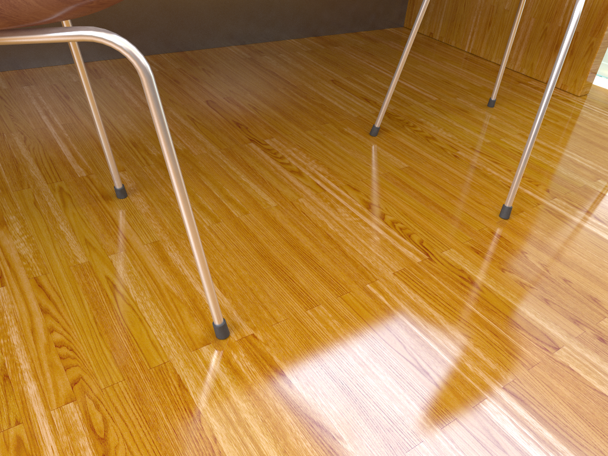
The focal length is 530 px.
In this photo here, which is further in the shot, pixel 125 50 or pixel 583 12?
pixel 583 12

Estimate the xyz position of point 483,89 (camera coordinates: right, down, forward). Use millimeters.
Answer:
(504, -387, 1476)

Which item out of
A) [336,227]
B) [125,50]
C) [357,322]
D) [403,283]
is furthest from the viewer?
[336,227]

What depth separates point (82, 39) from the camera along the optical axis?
0.44 metres

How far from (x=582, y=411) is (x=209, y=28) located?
53.2 inches

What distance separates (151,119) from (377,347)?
746 millimetres

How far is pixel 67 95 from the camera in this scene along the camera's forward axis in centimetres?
120

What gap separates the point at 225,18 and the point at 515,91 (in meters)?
0.86

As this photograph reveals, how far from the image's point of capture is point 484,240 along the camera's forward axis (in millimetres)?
878

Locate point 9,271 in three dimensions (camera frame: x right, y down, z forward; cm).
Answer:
(-40, 6, 72)

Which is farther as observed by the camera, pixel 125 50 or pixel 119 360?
pixel 119 360

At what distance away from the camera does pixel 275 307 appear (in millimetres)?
707

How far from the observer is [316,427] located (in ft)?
1.85

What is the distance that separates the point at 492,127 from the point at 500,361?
2.48 ft

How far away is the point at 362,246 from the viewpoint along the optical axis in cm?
84

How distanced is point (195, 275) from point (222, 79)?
2.53 feet

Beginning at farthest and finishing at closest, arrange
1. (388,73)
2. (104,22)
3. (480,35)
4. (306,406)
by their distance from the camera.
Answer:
(480,35) > (388,73) > (104,22) > (306,406)

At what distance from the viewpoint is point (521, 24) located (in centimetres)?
158

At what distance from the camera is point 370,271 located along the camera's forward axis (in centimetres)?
79

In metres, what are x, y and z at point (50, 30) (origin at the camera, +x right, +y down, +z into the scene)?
(-0.21, -0.16, 0.43)

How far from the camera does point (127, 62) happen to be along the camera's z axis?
4.63 feet

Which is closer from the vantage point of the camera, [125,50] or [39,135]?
[125,50]

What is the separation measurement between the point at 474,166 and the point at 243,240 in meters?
0.54
